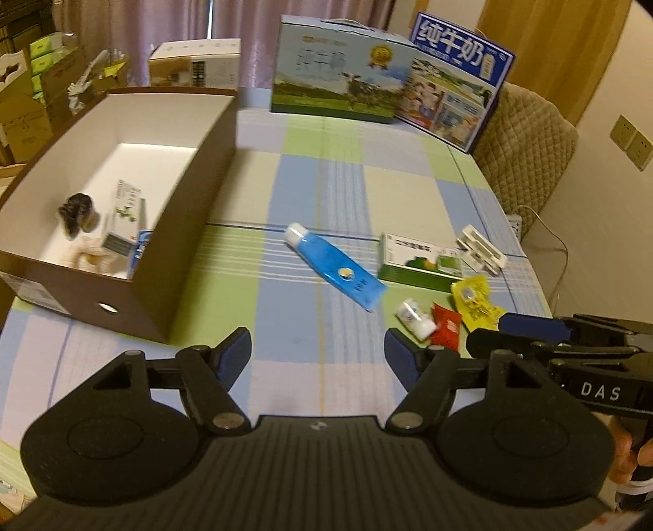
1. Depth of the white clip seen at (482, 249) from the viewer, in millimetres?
383 millimetres
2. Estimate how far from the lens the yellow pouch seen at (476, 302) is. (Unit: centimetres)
33.8 centimetres
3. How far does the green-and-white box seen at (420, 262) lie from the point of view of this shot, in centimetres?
34.8 centimetres
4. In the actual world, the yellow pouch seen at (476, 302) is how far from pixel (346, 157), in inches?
12.5 inches
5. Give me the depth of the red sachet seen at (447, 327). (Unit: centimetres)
30.2 centimetres
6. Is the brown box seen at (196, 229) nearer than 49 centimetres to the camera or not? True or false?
True
